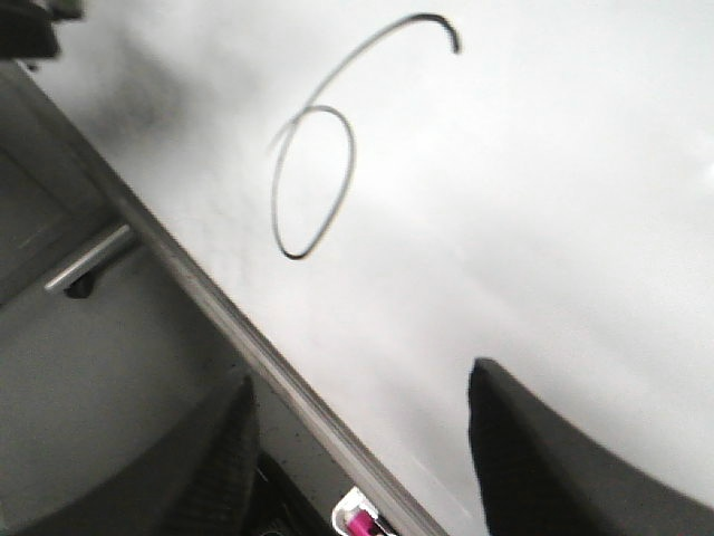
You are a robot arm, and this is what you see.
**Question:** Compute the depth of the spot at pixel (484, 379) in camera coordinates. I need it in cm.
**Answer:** 10.4 centimeters.

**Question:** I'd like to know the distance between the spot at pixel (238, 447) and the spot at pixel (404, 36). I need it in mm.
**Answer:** 165 millimeters.

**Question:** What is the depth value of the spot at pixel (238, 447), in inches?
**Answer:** 3.9 inches.

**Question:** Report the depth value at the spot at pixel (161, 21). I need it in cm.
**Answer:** 30.4 centimeters.

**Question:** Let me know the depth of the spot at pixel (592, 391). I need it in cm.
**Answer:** 18.5 centimeters.

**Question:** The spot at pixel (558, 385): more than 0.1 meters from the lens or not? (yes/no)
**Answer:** Yes.

